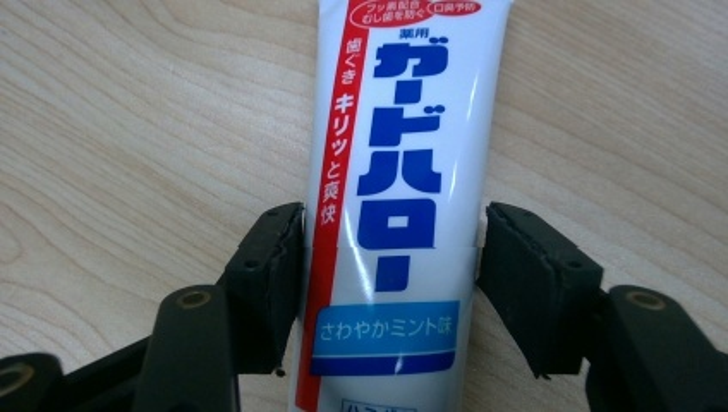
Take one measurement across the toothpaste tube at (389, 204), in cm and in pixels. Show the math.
True span ~ 3.9 cm
Endpoints: (308, 198), (479, 212)
Span in pixels = sqrt((479 - 308)**2 + (212 - 198)**2) = 172 px
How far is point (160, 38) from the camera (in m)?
0.129
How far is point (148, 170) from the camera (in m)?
0.122
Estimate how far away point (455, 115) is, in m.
0.098
